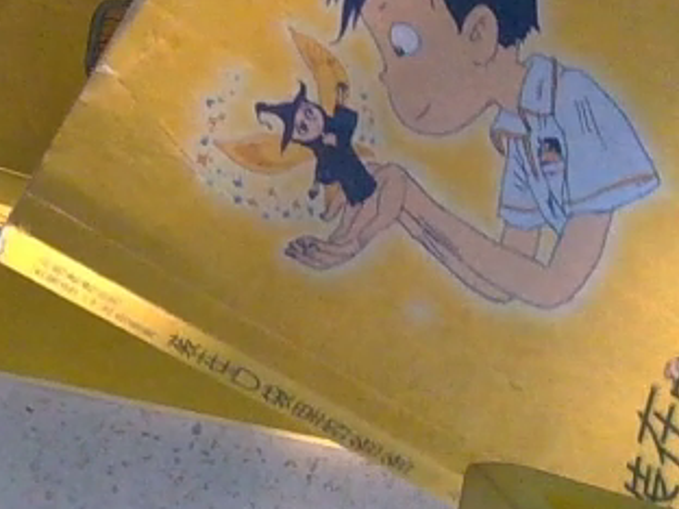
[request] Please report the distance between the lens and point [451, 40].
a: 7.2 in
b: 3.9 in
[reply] a
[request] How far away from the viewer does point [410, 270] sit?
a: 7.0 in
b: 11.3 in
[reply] a
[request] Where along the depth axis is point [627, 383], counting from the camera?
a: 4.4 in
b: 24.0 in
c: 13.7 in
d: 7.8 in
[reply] d
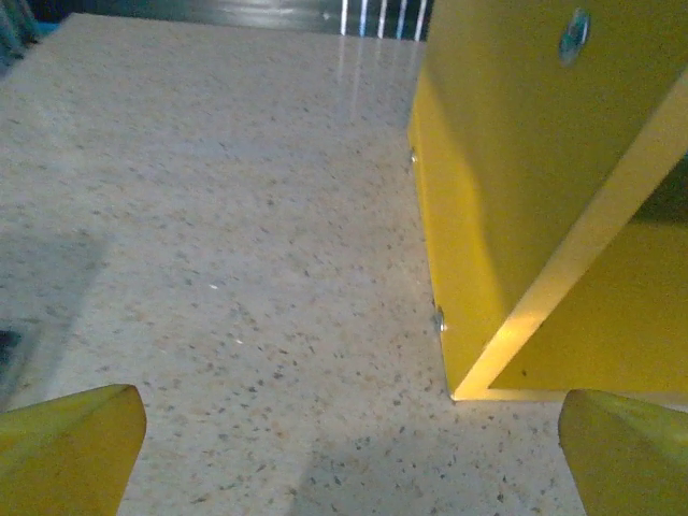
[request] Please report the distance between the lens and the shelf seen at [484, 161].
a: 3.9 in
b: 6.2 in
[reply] b
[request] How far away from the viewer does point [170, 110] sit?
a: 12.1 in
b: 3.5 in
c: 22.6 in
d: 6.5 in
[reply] a
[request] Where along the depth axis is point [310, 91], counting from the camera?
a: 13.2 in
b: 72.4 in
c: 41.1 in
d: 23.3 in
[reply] a
